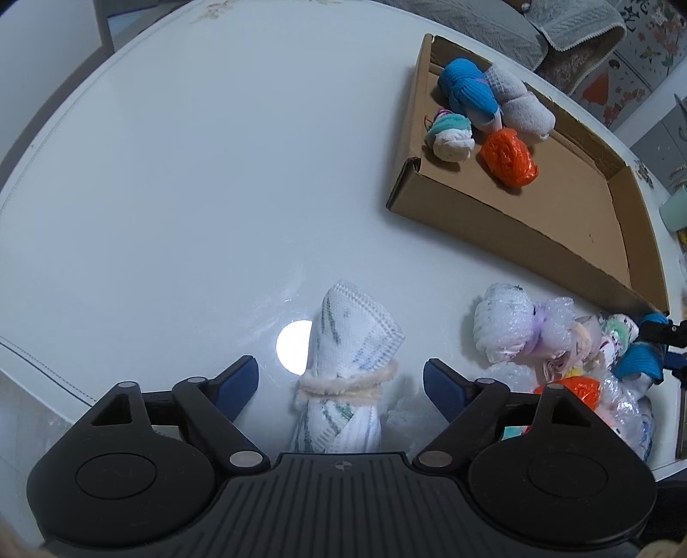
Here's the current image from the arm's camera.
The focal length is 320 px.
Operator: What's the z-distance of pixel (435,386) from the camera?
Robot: around 12.4 cm
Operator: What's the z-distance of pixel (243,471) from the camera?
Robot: around 5.6 cm
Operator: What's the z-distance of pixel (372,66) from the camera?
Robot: around 25.8 cm
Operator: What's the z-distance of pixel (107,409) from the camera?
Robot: around 7.0 cm
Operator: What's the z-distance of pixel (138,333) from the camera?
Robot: around 14.3 cm
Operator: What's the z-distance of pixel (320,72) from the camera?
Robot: around 23.9 cm
